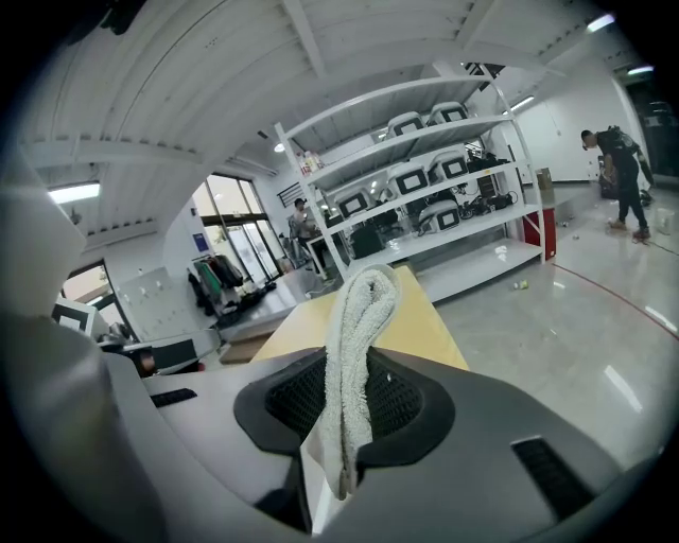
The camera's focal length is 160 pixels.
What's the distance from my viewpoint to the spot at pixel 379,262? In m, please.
1.21

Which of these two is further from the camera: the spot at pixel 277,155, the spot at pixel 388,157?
spot at pixel 277,155

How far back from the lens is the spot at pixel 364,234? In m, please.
1.41

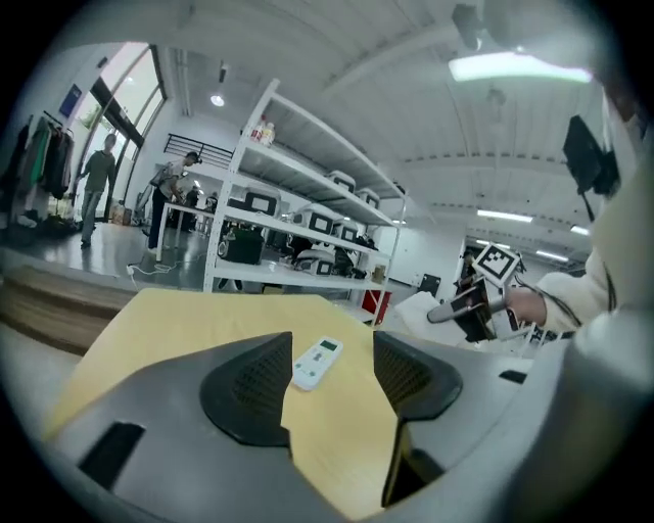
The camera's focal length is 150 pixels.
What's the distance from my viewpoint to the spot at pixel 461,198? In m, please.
2.91

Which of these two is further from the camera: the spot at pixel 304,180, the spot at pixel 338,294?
spot at pixel 338,294

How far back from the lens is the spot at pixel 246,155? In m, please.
0.87

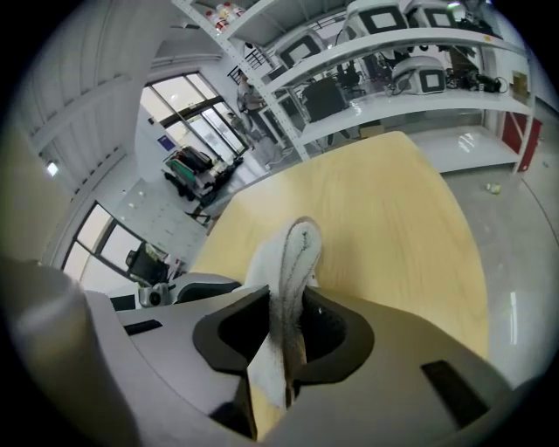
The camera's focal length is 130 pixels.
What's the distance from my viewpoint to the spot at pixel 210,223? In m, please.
2.96

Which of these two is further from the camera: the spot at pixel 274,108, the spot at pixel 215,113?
spot at pixel 215,113

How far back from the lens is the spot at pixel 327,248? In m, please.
0.16

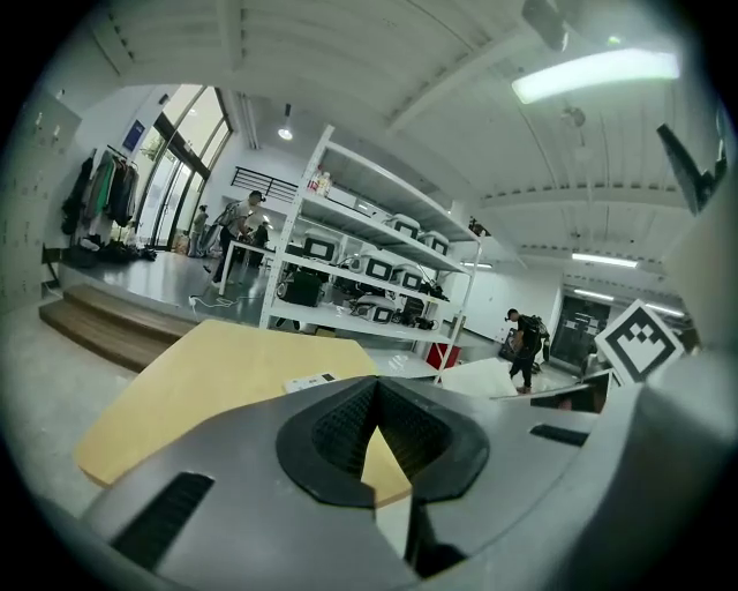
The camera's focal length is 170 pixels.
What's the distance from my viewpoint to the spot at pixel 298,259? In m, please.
1.04

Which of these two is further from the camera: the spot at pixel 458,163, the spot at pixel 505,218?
spot at pixel 505,218

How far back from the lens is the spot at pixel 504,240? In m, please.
3.02

